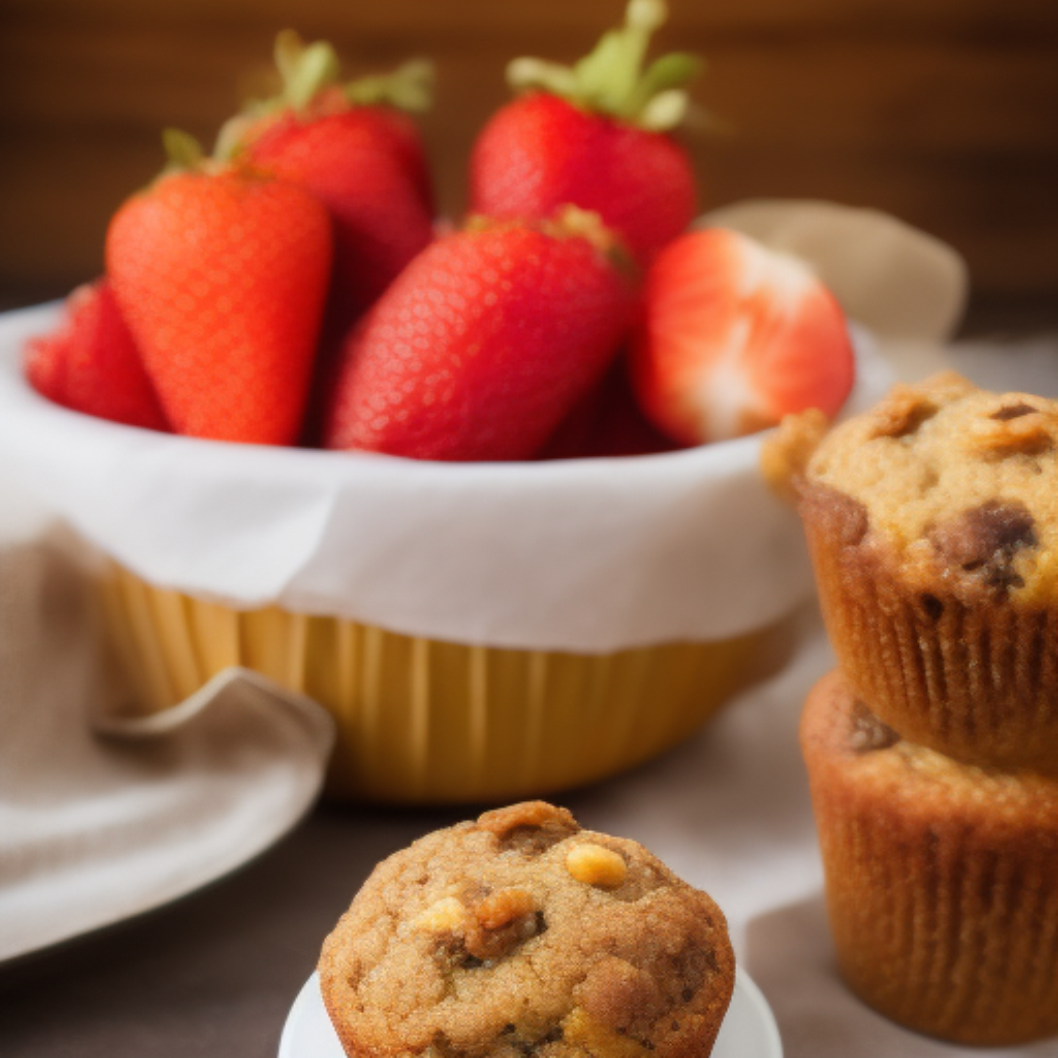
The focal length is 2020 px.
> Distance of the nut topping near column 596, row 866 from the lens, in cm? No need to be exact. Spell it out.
Twenty-six centimetres
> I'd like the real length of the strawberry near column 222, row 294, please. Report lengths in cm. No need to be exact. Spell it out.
Five centimetres
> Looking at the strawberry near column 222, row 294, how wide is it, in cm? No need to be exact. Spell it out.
Three centimetres
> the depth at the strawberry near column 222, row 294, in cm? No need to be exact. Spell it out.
Thirty-two centimetres
